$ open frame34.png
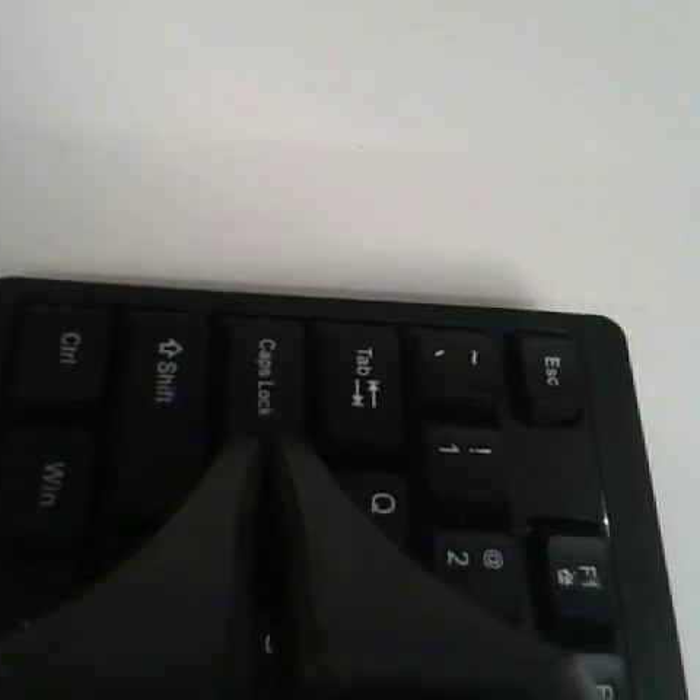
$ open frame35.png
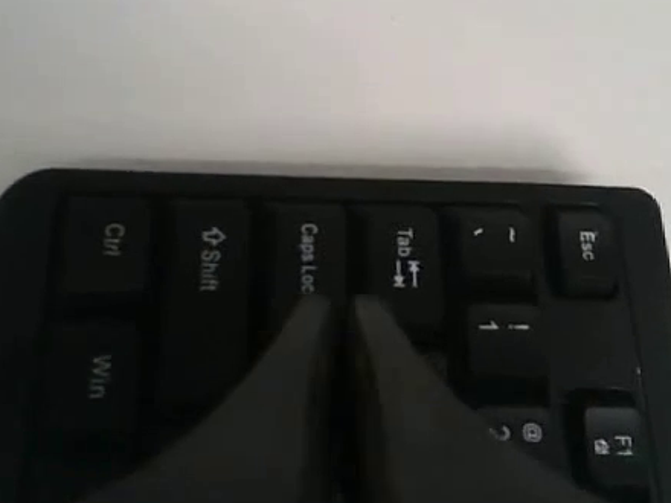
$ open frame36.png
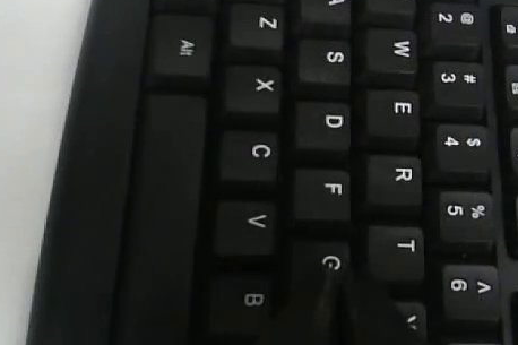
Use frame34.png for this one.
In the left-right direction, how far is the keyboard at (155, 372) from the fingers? 2.1 centimeters left
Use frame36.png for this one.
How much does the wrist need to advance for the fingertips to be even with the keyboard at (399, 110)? 4.9 centimeters
